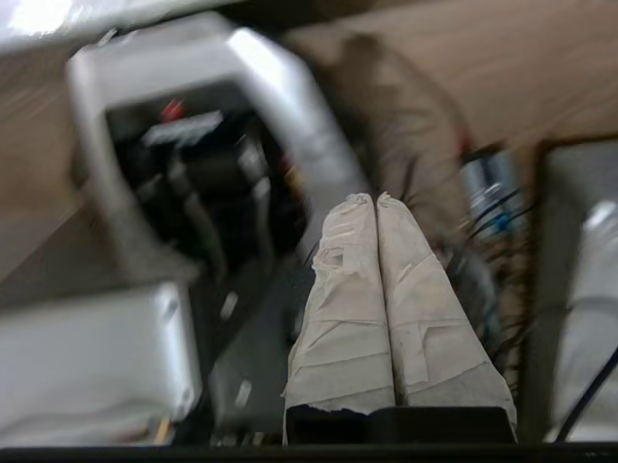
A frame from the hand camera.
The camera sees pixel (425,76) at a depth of 85.6 centimeters.
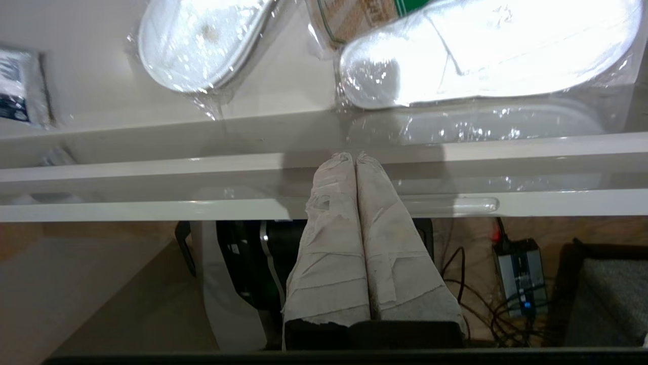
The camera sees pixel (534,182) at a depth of 22.4 centimeters.
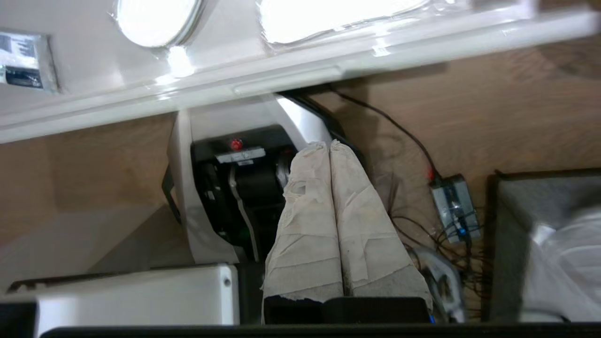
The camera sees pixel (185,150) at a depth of 79.6 centimeters.
